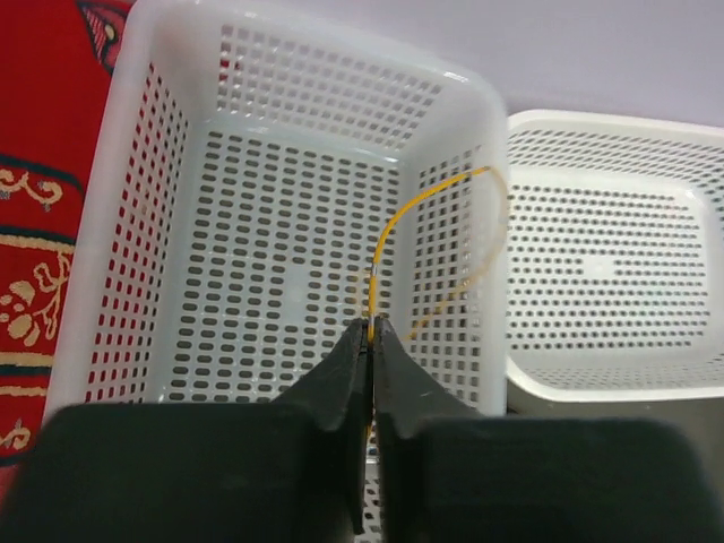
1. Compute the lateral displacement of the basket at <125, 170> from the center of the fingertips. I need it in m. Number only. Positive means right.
-0.139
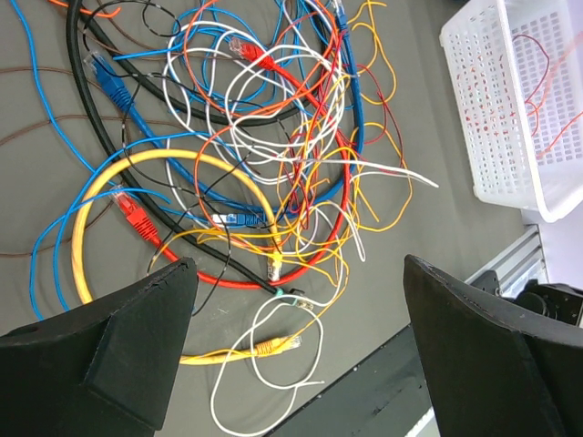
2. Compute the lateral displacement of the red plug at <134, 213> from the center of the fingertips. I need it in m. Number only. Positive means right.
-0.118
